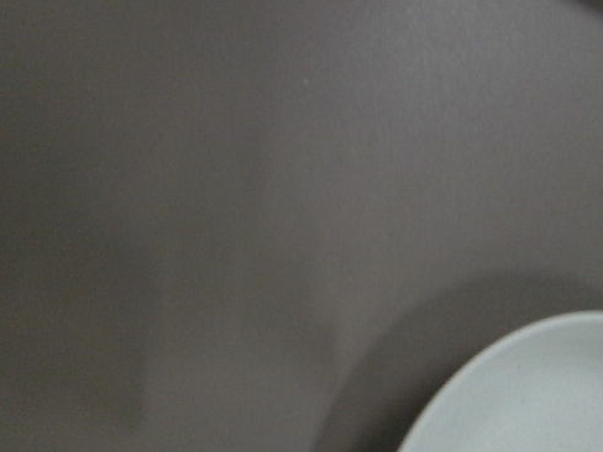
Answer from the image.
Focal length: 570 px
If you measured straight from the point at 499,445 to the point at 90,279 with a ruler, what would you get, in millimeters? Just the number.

156

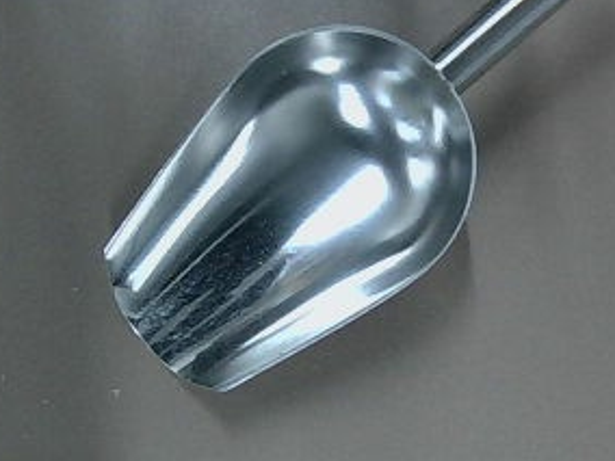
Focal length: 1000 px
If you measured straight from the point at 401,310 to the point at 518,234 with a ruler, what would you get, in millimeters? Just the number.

54

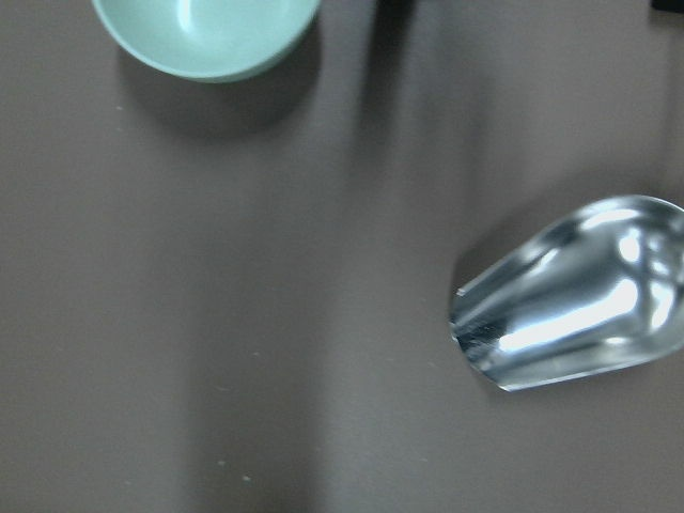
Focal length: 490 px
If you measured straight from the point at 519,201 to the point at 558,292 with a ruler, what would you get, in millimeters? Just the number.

64

